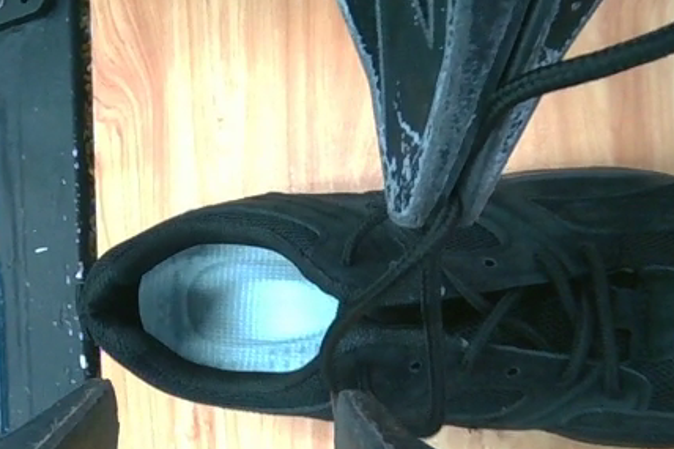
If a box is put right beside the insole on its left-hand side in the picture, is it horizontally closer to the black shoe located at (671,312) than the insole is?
no
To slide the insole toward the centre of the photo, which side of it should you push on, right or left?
left
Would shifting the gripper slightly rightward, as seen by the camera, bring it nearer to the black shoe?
yes
